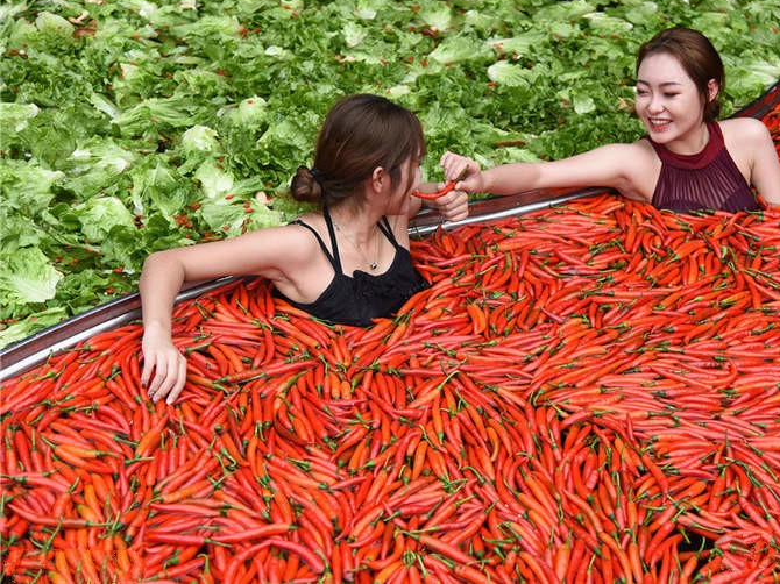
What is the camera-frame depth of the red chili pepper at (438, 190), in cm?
370.9
